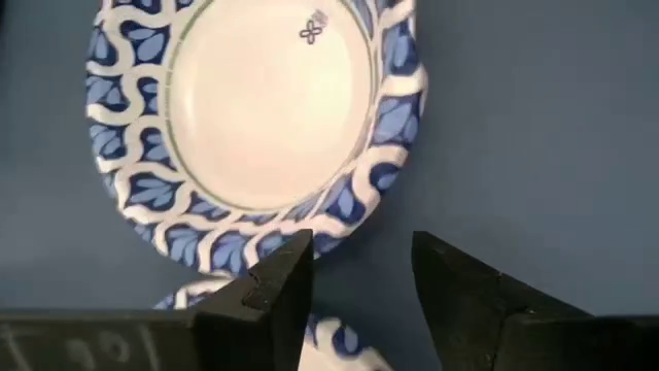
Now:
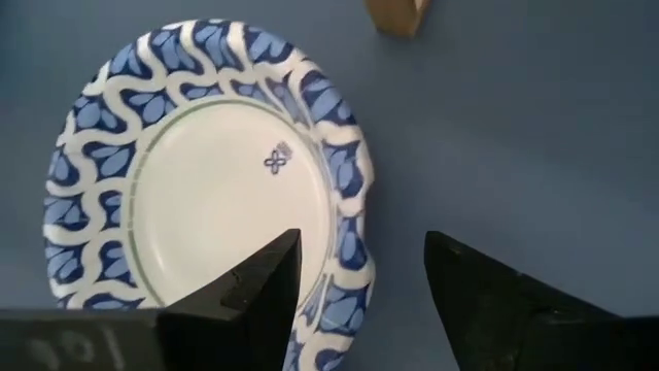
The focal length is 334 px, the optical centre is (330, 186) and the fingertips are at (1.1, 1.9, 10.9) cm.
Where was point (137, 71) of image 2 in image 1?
out of view
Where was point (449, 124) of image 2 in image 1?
out of view
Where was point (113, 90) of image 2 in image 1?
out of view
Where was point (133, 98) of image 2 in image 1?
out of view
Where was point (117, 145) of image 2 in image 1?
[153, 28]
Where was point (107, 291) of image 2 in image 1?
[149, 170]
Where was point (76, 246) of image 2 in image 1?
[118, 127]
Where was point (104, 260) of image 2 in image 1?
[145, 143]
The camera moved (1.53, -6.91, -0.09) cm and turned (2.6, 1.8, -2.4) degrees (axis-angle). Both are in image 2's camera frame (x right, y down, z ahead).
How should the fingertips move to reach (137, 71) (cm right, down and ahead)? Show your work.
In image 1: out of view, so can't triangulate
Depth ≈ 16.9 cm
Right of the camera ≈ -9.9 cm
Down from the camera ≈ -5.9 cm
From the fingertips = (right, down, depth) − fingertips = (-9.9, -5.9, 16.9) − (1.1, 1.9, 10.9) = (-11.0, -7.8, 6.0) cm
Between the fingers? no
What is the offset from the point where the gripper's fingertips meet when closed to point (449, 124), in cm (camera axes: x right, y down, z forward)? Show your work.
In image 1: out of view, so can't triangulate
Depth ≈ 15.2 cm
Right of the camera = (x − centre x) × depth / focal length = (449 − 330) × 15.2 / 334 = 5.4 cm
Down from the camera = (y − centre y) × depth / focal length = (124 − 186) × 15.2 / 334 = -2.8 cm
From the fingertips = (right, down, depth) − fingertips = (5.4, -2.8, 15.2) − (1.1, 1.9, 10.9) = (4.3, -4.7, 4.3) cm
Between the fingers? no
